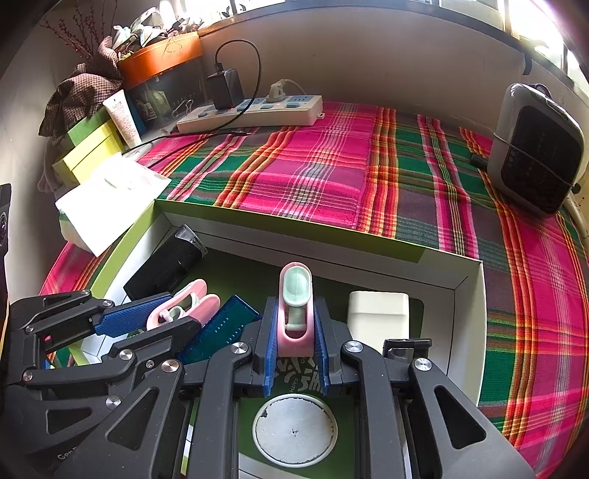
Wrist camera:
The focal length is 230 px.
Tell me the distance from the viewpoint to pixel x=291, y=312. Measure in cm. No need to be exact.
11 centimeters.
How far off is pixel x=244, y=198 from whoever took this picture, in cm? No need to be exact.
20 centimeters.
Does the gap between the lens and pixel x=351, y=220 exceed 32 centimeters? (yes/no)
No.
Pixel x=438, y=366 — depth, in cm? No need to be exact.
10 centimeters.
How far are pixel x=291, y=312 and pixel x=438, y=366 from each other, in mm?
93 millimeters.
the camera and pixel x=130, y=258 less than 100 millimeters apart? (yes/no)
No.
